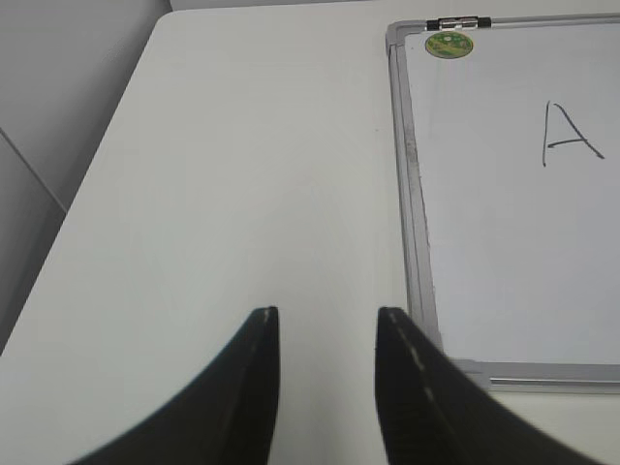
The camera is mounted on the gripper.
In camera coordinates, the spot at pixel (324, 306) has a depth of thirty-eight centimetres.
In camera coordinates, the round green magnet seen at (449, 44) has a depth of fifty-seven centimetres.
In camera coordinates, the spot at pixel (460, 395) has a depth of eight centimetres.
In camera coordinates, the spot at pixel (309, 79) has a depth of fifty-six centimetres.
